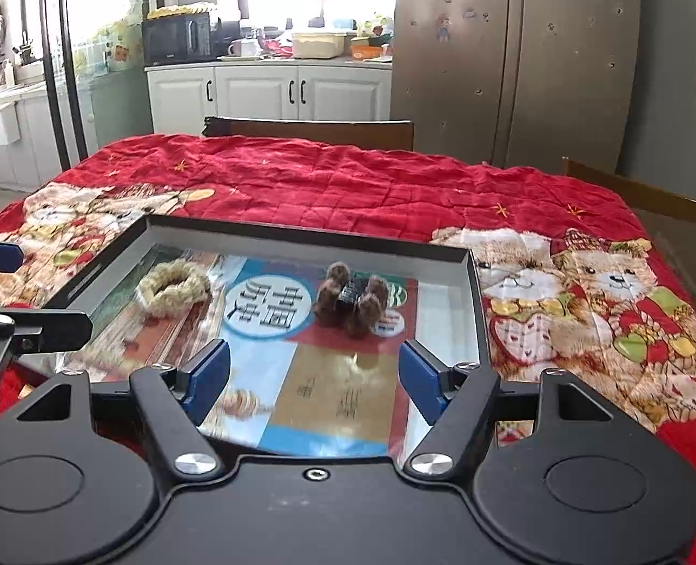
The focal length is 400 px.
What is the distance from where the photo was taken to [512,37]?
1095 millimetres

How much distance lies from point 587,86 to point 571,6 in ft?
0.959

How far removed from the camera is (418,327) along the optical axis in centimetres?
30.8

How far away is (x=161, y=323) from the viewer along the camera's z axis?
29.5cm

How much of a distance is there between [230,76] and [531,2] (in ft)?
4.628

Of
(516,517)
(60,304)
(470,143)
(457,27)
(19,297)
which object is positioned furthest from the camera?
(470,143)

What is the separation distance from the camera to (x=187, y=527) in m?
0.043

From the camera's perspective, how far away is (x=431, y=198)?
507 millimetres

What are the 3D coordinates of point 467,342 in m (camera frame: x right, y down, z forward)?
(0.088, 0.045, 0.286)

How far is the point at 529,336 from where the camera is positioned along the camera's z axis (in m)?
0.302

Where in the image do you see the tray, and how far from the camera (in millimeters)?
(471, 288), 315 millimeters

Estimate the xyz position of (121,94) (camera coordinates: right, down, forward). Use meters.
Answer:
(-1.267, -1.050, 1.830)

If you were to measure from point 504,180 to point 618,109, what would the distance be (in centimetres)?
104.9

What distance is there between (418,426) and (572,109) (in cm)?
139.6

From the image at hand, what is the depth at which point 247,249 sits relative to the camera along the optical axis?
0.369 m

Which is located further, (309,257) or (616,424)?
(309,257)

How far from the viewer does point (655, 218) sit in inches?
21.11

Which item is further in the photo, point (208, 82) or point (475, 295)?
point (208, 82)
